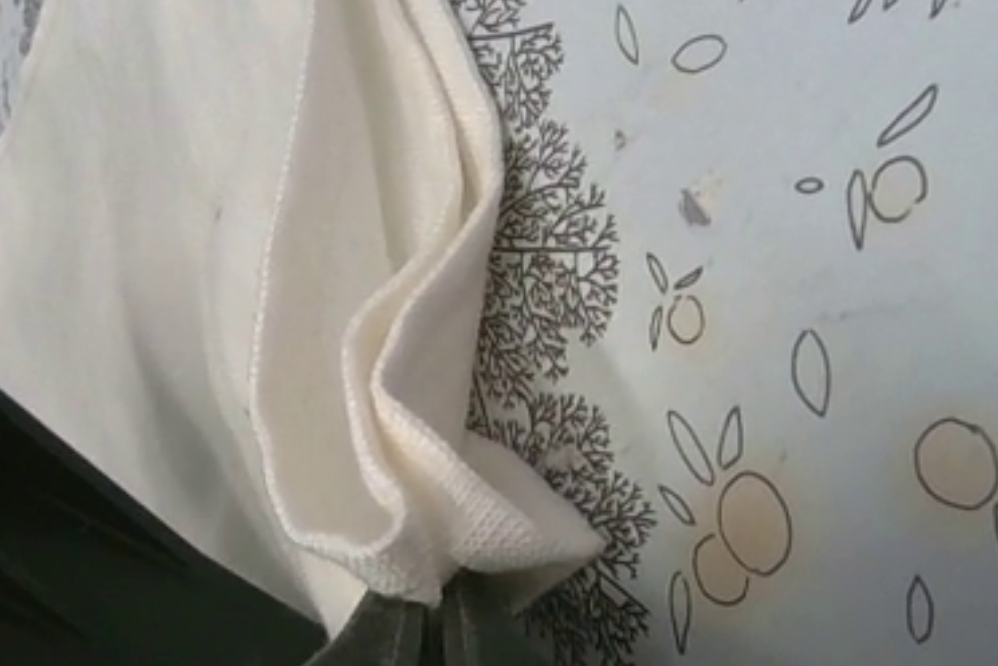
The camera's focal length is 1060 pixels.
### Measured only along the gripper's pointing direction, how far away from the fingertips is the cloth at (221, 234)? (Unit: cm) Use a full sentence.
In the gripper's forward direction, the gap from the tips to the cloth at (221, 234) measures 8.7 cm.

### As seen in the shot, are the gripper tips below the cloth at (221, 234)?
Yes.

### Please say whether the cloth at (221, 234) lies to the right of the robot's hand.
no

